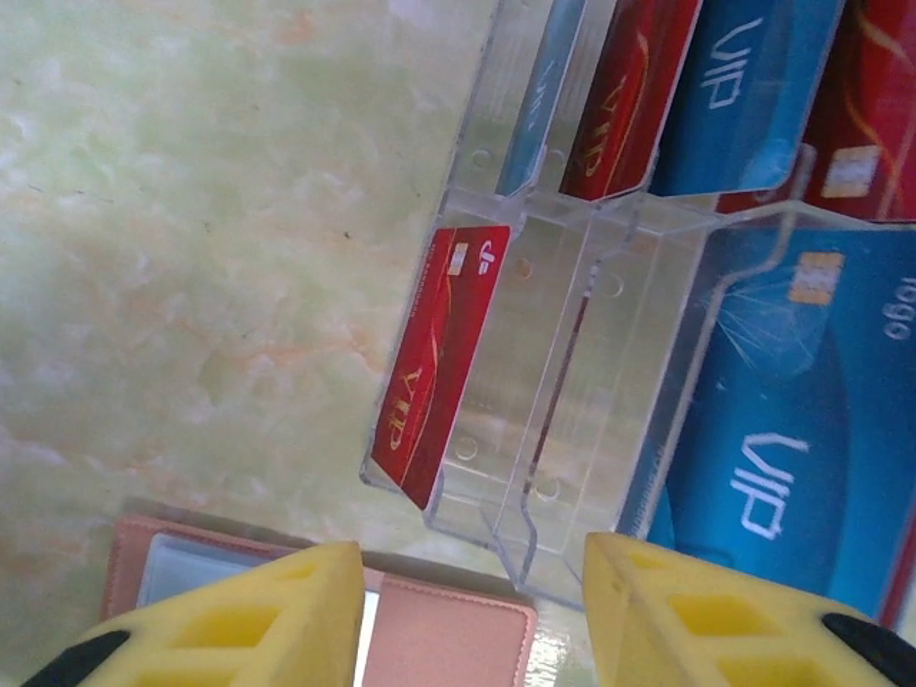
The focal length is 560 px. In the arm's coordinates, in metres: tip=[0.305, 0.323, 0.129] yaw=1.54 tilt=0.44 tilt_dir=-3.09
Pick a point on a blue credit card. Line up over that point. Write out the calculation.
Blue credit card: pixel (754, 63)
Where the gripper would land: (481, 444)
Gap right in the image ≈ 0.065 m
Gap up in the image ≈ 0.099 m
Image right, in the arm's axes = (cos(yaw), sin(yaw)) = (cos(1.54), sin(1.54)) = (0.031, 1.000)
Image up, in the arm's axes = (-sin(yaw), cos(yaw)) = (-1.000, 0.031)
Move = gap right × image right + gap up × image up = 0.065 × (0.031, 1.000) + 0.099 × (-1.000, 0.031) = (-0.097, 0.068) m
Target = tip + move = (0.305, 0.323) + (-0.097, 0.068) = (0.208, 0.391) m
Length of the move = √((-0.097)² + 0.068²) = 0.118 m
Already lined up (within 0.02 m)? 0.118 ≥ 0.02, so no
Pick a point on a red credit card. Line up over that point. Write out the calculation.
Red credit card: pixel (463, 264)
Where the gripper would land: (481, 444)
Gap right in the image ≈ -0.005 m
Gap up in the image ≈ 0.063 m
Image right, in the arm's axes = (cos(yaw), sin(yaw)) = (cos(1.54), sin(1.54)) = (0.031, 1.000)
Image up, in the arm's axes = (-sin(yaw), cos(yaw)) = (-1.000, 0.031)
Move = gap right × image right + gap up × image up = -0.005 × (0.031, 1.000) + 0.063 × (-1.000, 0.031) = (-0.063, -0.003) m
Target = tip + move = (0.305, 0.323) + (-0.063, -0.003) = (0.242, 0.320) m
Length of the move = √((-0.063)² + (-0.003)²) = 0.063 m
Already lined up (within 0.02 m)? 0.063 ≥ 0.02, so no
